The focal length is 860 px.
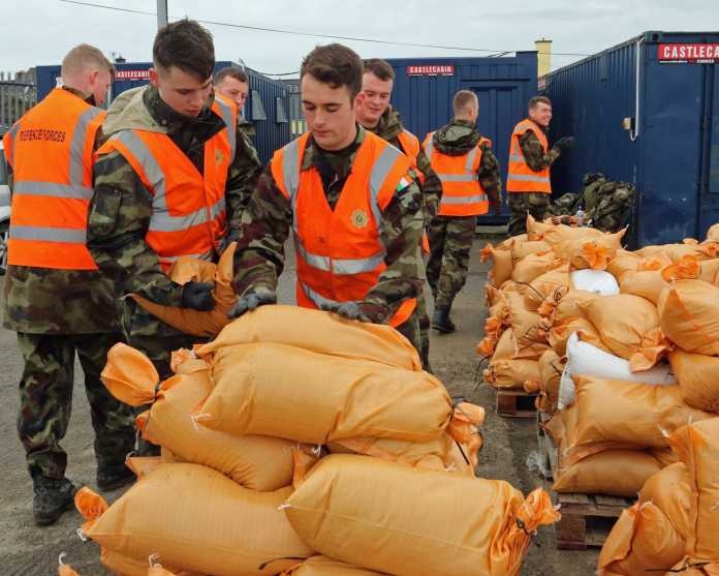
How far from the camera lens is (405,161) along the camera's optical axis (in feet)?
9.79

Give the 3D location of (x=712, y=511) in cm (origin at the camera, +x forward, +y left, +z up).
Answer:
(238, -97, -62)

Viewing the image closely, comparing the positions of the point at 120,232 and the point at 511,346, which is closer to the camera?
the point at 120,232

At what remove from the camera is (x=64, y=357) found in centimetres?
391

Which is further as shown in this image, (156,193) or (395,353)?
(156,193)

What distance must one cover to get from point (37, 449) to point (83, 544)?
19.3 inches

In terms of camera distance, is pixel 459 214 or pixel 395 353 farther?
pixel 459 214

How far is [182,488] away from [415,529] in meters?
0.70

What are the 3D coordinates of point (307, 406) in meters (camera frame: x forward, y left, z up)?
(2.37, 0.14, -0.33)

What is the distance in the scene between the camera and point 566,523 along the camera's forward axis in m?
3.38

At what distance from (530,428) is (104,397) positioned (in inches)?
94.3

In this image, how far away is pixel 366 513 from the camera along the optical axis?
2.24 m

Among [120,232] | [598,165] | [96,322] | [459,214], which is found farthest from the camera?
[598,165]

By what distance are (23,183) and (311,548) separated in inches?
89.4

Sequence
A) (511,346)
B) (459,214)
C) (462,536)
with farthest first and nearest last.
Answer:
(459,214)
(511,346)
(462,536)

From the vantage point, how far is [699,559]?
94.3 inches

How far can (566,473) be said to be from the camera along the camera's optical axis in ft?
11.3

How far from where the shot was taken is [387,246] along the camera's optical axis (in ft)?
9.49

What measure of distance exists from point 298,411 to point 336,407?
0.11 metres

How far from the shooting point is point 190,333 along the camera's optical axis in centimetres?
330

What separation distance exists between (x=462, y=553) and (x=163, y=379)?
5.31 ft

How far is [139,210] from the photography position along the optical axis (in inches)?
123

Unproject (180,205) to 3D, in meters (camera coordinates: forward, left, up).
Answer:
(3.24, 0.67, 0.31)
